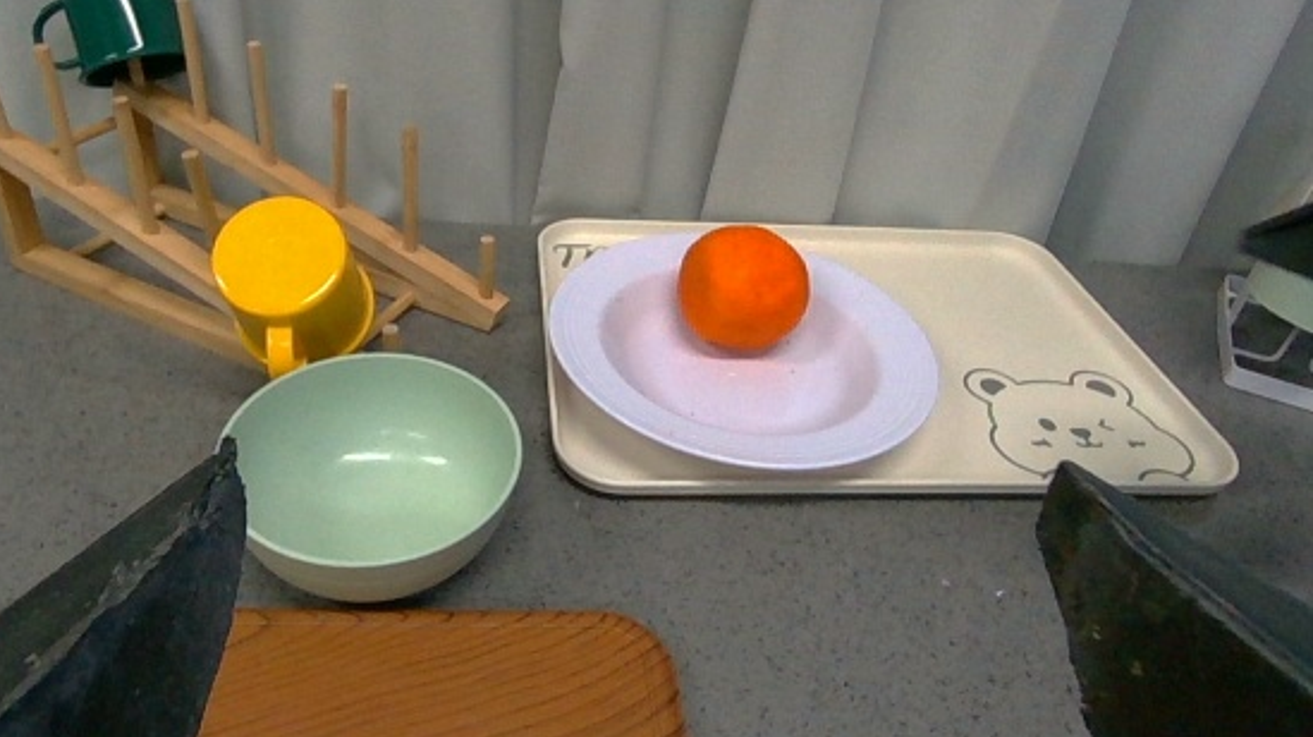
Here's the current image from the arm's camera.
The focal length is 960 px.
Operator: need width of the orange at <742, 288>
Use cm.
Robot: Edge to edge, the orange at <742, 288> spans 7.8 centimetres.
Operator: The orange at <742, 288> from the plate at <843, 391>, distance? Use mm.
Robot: Measured in 3D, the distance from the orange at <742, 288> to the plate at <843, 391> is 92 millimetres.
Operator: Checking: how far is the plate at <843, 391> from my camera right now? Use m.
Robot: From the viewpoint of this photo, the plate at <843, 391> is 0.580 metres away.
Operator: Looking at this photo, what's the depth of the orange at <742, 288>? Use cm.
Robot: Measured from the camera, the orange at <742, 288> is 56.0 centimetres away.
